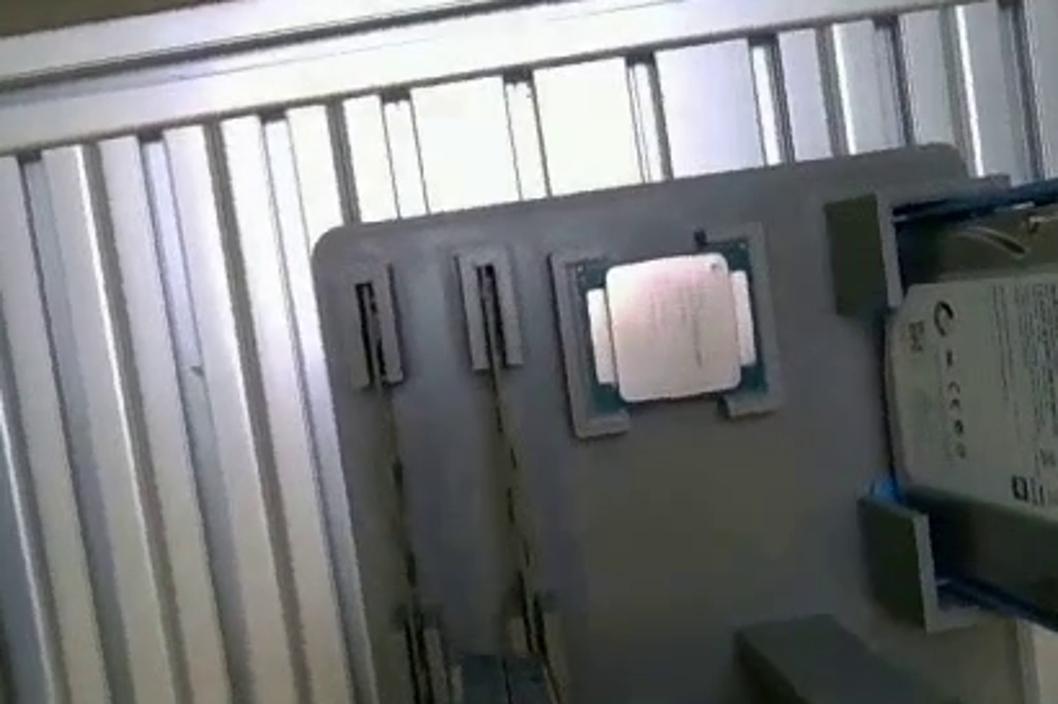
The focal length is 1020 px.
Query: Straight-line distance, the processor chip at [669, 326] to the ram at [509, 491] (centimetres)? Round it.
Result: 7 centimetres or so.
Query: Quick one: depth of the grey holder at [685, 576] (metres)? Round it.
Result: It's 0.32 metres away.
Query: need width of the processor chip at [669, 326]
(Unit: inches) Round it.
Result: It's about 2 inches across.
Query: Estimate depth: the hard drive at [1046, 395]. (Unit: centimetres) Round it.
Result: It's roughly 23 centimetres from the lens.
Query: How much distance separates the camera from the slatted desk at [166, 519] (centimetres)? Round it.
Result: The camera is 34 centimetres from the slatted desk at [166, 519].
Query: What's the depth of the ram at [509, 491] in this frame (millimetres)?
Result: Estimated at 322 millimetres.
